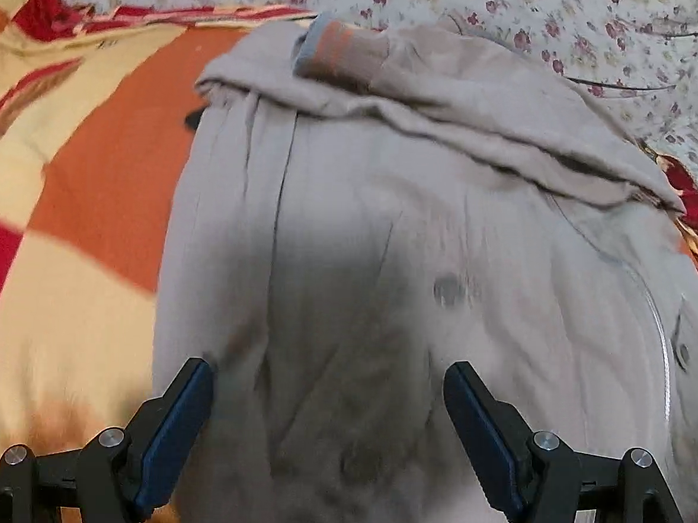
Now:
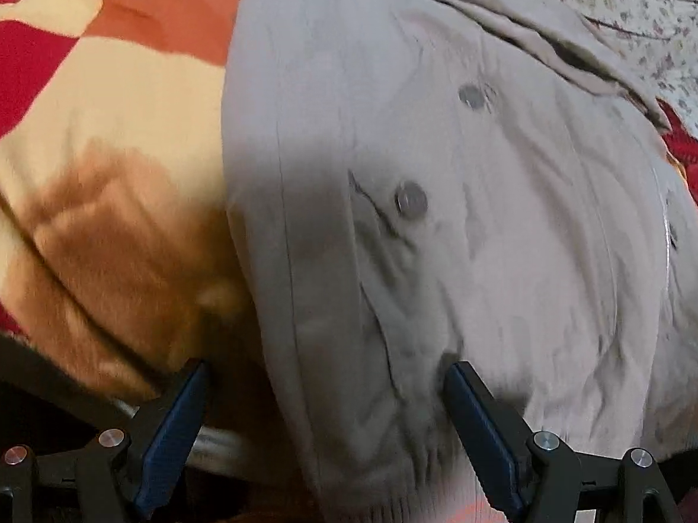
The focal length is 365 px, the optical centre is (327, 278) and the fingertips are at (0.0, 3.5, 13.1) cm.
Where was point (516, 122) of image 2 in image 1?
[501, 319]
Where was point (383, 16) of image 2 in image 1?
[344, 187]
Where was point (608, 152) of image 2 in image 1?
[608, 339]
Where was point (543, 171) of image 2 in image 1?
[527, 378]
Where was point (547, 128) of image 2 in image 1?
[537, 318]
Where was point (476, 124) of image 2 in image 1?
[451, 326]
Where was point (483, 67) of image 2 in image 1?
[465, 243]
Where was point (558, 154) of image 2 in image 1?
[547, 352]
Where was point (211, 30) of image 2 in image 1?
[149, 231]
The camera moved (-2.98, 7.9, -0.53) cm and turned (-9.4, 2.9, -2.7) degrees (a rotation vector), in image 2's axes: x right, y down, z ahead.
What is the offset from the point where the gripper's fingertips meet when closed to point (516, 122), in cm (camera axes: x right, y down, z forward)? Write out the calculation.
Same point in image 1: (501, 319)
Lens distortion: too large to triangulate
Depth by eye ≈ 15.5 cm
Right of the camera ≈ 9.6 cm
Down from the camera ≈ -7.9 cm
Offset = (right, down, depth) − fingertips = (9.6, -7.9, 15.5) − (0.0, 3.5, 13.1) = (9.6, -11.4, 2.4) cm
Between the fingers? no
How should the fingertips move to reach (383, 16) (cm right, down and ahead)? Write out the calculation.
Same point in image 1: (344, 187)
Lens distortion: too large to triangulate
Depth by eye ≈ 16.9 cm
Right of the camera ≈ 3.2 cm
Down from the camera ≈ -15.1 cm
Offset = (right, down, depth) − fingertips = (3.2, -15.1, 16.9) − (0.0, 3.5, 13.1) = (3.2, -18.6, 3.8) cm
Between the fingers? no
